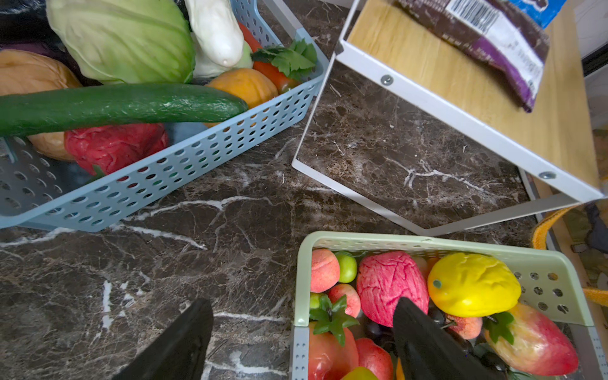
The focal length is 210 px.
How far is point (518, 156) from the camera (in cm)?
14.4
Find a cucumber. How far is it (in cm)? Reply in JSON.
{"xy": [85, 107], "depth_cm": 15.8}
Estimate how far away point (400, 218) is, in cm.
28.9
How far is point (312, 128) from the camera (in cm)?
30.4
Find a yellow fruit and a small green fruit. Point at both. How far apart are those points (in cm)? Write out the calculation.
Yellow fruit: at (473, 285), depth ≈ 17.9 cm
Small green fruit: at (347, 262), depth ≈ 22.5 cm
Offset across the image ≈ 9.7 cm
Depth offset = 22.5 - 17.9 = 4.6 cm
Distance = √(offset across the image² + depth offset²) = √(9.7² + 4.6²) = 10.7 cm
